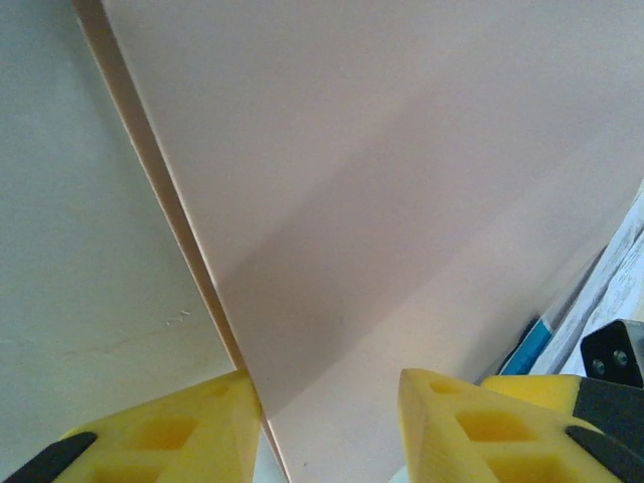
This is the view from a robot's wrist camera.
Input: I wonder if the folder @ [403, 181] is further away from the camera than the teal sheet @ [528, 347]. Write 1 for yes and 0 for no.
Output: 0
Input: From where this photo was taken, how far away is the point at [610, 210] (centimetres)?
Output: It's about 27.8cm away.
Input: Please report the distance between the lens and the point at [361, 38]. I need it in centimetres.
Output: Maybe 8.9cm.
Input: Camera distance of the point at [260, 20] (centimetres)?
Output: Maybe 7.3cm.
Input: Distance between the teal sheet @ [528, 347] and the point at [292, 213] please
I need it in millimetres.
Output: Around 235mm.
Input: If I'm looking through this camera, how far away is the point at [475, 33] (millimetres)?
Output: It's roughly 113mm from the lens.
